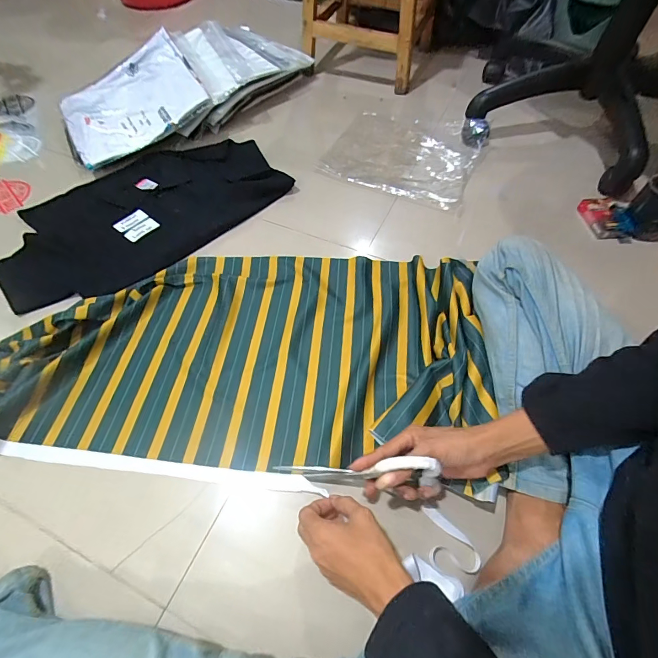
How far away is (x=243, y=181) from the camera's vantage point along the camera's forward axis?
0.780m

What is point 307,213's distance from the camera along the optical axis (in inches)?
29.33

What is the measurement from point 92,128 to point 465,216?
0.856 metres

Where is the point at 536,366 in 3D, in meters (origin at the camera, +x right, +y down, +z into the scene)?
(0.275, 0.049, 0.476)

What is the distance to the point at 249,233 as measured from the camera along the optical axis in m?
0.720

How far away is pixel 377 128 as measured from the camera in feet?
2.971

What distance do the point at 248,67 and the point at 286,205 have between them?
385 millimetres

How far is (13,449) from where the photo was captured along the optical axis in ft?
1.643

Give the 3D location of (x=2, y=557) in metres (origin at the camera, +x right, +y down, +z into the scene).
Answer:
(-0.386, 0.270, 0.436)

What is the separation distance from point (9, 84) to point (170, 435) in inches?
48.88

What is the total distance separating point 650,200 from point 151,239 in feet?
3.201

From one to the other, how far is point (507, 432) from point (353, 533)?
0.653ft

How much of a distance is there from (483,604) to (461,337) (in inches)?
12.69

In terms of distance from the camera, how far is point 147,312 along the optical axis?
0.619 metres

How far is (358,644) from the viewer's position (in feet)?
1.271

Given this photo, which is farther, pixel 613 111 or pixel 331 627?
pixel 613 111

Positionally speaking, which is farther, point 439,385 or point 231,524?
point 439,385

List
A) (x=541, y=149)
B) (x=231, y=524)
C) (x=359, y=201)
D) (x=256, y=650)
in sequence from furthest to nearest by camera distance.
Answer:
(x=541, y=149), (x=359, y=201), (x=231, y=524), (x=256, y=650)

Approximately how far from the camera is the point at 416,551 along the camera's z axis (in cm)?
43.3

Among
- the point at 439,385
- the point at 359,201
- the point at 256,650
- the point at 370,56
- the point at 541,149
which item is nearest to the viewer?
the point at 256,650

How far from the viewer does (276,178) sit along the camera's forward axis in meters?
0.781

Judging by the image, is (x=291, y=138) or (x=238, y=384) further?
(x=291, y=138)

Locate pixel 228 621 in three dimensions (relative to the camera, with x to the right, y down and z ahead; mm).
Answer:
(-111, 323, 406)
